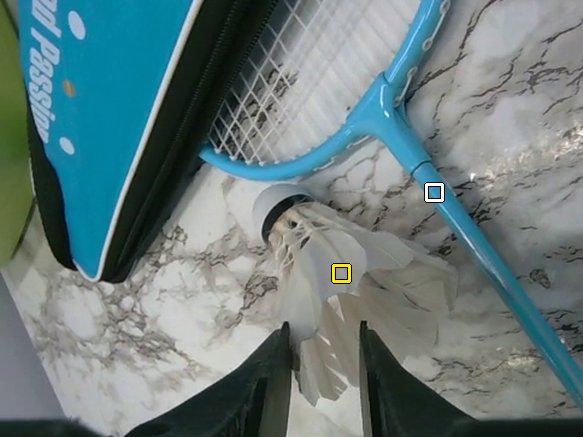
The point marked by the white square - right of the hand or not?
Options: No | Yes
Yes

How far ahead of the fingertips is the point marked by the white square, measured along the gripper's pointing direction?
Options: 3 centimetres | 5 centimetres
3 centimetres

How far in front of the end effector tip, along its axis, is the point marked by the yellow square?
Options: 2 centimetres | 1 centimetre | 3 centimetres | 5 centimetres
1 centimetre

